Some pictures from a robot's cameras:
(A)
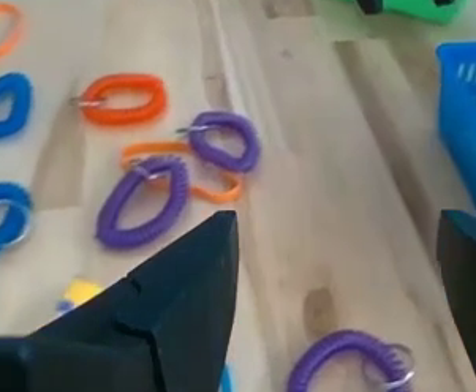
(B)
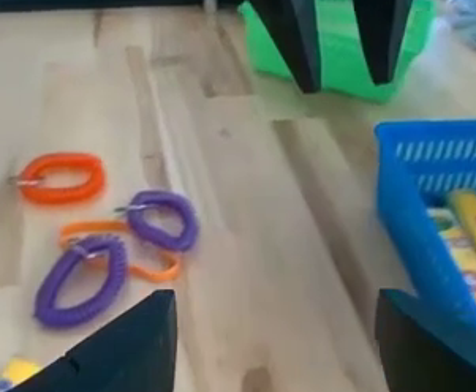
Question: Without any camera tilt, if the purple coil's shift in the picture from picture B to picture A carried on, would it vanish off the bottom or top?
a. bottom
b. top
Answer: b. top

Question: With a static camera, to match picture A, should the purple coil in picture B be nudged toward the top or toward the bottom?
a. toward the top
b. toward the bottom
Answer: a. toward the top

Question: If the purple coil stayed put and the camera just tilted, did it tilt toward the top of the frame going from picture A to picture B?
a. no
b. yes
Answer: b. yes

